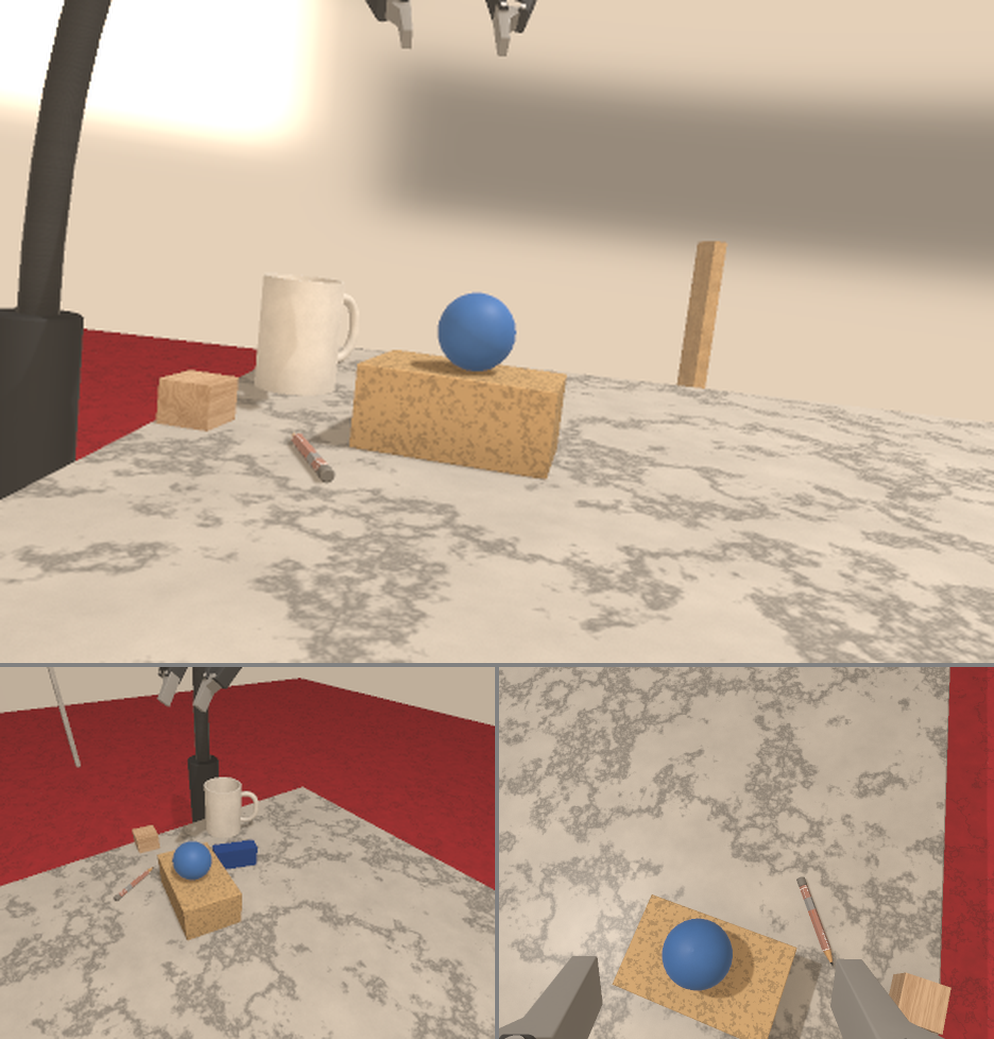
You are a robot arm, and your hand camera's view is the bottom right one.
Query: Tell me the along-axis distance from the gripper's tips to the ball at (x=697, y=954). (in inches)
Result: approximately 6.1in
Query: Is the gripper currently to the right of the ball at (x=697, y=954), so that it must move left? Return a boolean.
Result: true
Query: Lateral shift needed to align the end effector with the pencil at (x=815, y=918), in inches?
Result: 3.8in right
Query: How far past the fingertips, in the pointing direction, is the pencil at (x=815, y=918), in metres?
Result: approximately 0.261m
